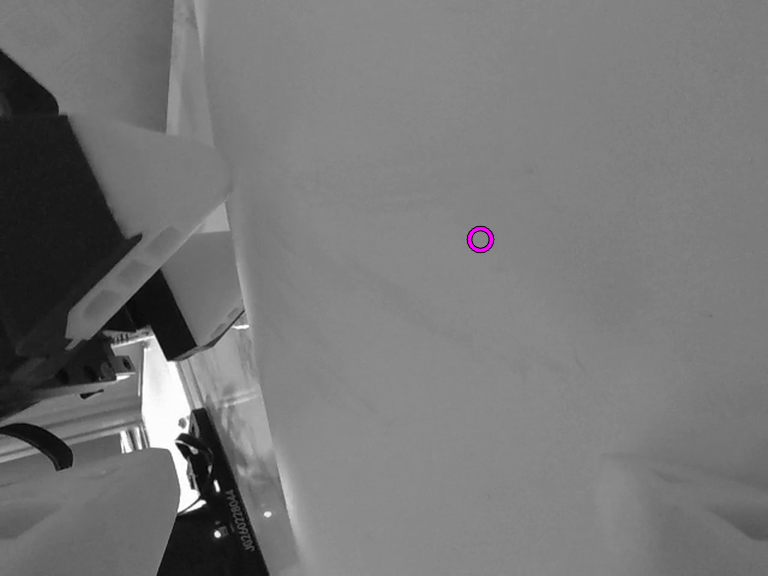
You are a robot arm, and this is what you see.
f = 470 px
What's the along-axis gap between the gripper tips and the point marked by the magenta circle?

2 in

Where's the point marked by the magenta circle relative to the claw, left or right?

Right

